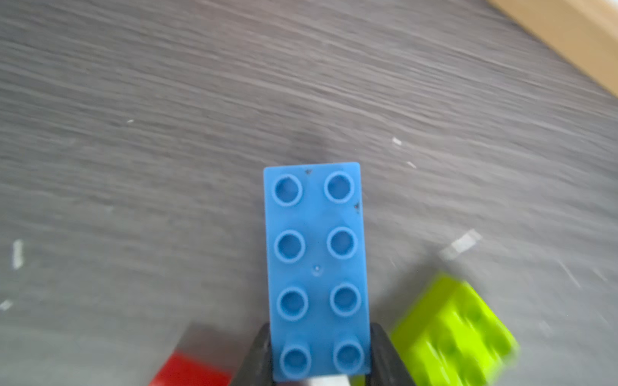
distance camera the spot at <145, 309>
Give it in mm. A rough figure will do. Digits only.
105

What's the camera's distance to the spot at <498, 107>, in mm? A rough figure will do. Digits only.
133

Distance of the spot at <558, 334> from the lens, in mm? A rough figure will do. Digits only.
128

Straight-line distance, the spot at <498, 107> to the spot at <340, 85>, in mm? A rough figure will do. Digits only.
87

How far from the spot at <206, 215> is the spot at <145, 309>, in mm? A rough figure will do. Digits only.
42

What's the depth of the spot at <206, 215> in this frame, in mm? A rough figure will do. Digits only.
110

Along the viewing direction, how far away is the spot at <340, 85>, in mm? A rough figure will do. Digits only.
123

